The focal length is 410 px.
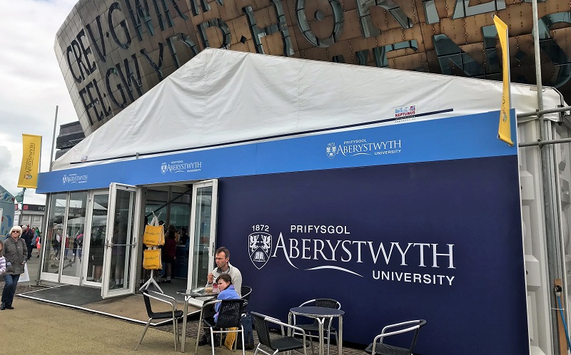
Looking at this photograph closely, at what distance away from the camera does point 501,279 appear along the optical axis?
14.4 feet

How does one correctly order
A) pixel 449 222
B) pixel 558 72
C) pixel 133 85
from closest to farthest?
1. pixel 449 222
2. pixel 558 72
3. pixel 133 85

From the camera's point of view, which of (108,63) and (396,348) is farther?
(108,63)

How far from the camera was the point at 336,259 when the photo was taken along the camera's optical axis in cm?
552

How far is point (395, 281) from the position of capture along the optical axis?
5023 millimetres

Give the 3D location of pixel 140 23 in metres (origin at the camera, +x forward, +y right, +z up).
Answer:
(11.57, -4.04, 4.32)

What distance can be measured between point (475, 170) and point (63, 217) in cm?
938

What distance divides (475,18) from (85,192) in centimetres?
875

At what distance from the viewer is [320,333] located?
4.04m

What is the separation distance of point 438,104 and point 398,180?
109cm

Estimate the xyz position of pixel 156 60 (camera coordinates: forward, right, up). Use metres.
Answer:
(11.77, -3.66, 3.34)

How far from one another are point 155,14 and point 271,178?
720 centimetres

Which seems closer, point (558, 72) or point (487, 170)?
point (487, 170)

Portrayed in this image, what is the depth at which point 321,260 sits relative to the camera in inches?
223

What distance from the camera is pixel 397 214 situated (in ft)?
16.9

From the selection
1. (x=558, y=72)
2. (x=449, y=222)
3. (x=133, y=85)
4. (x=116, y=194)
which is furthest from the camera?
(x=133, y=85)

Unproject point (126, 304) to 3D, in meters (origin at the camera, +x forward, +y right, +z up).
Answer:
(7.55, -2.90, -2.31)

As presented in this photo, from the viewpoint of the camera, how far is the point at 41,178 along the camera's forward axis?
10664 mm

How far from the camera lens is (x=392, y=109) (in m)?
5.59

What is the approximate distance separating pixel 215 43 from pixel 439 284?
766cm

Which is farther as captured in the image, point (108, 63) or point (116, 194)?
point (108, 63)

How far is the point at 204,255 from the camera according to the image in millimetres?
7211

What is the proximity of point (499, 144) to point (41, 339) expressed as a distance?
19.7 ft
